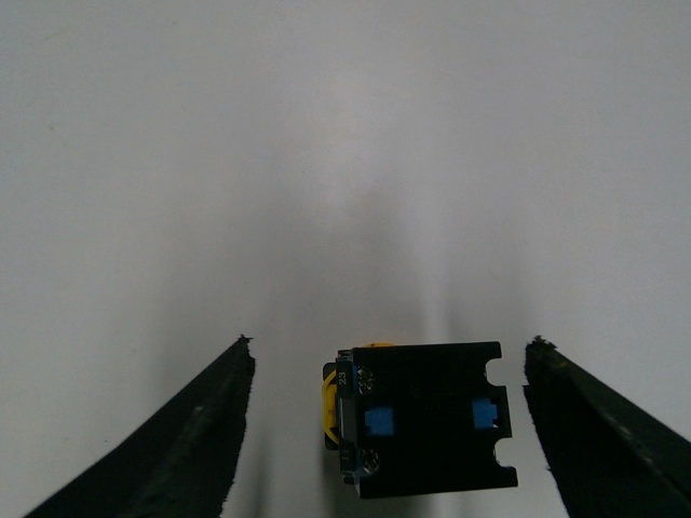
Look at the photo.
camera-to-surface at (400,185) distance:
19.0 cm
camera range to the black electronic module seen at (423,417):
8.7 cm
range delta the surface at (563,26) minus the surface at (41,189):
4.2 cm
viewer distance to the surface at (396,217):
18.5 cm
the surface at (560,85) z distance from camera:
21.1 cm
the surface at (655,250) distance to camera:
18.8 cm
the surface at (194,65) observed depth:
20.2 cm
